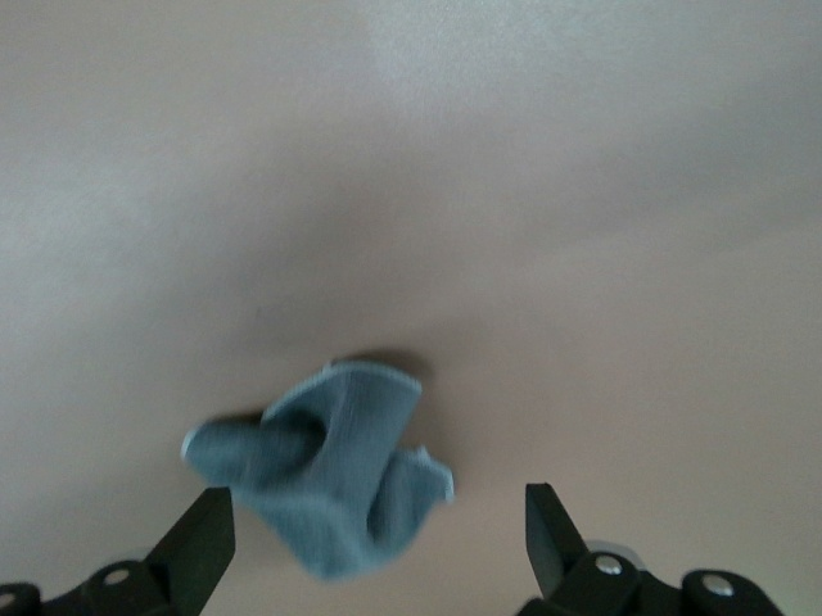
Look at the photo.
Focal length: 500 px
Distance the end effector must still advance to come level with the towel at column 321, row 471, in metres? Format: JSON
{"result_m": 0.125}

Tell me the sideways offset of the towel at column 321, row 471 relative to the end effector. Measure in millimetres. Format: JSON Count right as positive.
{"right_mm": -43}

